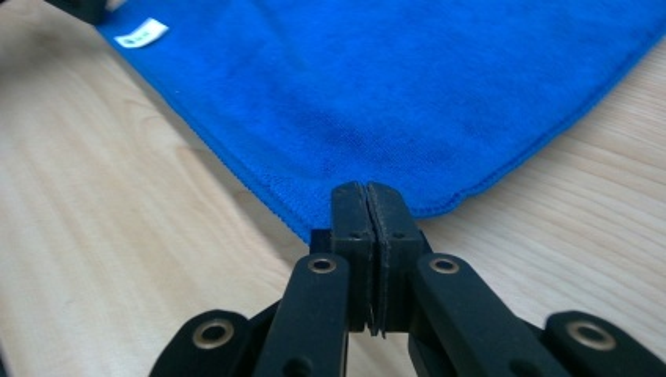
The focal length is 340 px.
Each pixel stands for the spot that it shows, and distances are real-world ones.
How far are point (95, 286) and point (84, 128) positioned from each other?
0.12 metres

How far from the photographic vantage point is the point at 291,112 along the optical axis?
19.3 centimetres

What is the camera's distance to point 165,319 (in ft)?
0.52

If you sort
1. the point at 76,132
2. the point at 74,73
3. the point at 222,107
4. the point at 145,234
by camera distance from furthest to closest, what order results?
the point at 74,73 → the point at 76,132 → the point at 222,107 → the point at 145,234

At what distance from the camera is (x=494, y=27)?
19.7cm

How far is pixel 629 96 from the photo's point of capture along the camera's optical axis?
16.3 centimetres

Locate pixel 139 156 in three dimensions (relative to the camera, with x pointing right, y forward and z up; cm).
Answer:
(-12.0, 21.1, 2.0)

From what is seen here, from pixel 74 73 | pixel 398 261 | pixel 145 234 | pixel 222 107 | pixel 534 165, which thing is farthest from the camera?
pixel 74 73

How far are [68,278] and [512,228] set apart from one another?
8.69 inches

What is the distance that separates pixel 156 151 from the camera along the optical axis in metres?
0.21

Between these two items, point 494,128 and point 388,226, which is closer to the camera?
point 388,226

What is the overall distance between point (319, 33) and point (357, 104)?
0.07 m

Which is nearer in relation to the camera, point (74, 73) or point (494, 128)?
point (494, 128)

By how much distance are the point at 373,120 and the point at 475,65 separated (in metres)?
0.07

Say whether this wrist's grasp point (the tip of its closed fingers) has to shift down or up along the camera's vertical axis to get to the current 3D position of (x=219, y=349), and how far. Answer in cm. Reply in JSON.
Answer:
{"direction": "down", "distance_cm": 1.8}

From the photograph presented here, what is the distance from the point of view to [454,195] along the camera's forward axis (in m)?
0.15

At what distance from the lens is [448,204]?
0.14 m

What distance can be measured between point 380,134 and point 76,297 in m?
0.18

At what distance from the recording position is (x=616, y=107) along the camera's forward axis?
161 mm

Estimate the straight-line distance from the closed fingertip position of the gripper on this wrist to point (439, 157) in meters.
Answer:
0.07

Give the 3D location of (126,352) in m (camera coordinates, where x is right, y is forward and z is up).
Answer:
(-0.093, 0.153, -0.074)

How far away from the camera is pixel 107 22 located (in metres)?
0.27

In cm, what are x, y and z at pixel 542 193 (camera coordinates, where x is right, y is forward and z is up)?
(9.2, 14.9, -0.3)

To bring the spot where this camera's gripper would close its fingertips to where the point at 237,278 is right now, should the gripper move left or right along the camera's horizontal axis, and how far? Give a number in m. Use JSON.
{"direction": "left", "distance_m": 0.053}

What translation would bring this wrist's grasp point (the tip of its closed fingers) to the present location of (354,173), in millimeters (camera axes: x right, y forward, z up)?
(2, 56, 14)

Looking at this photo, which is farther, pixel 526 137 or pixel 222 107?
pixel 222 107

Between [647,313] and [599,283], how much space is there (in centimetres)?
1.6
